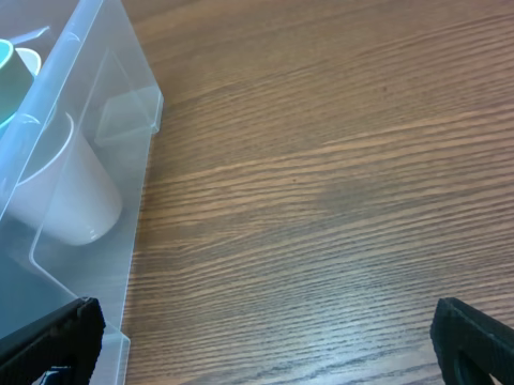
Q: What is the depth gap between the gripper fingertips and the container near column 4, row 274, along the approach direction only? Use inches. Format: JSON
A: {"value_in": 1.5}
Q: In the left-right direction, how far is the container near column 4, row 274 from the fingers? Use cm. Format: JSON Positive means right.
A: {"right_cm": -10.3}
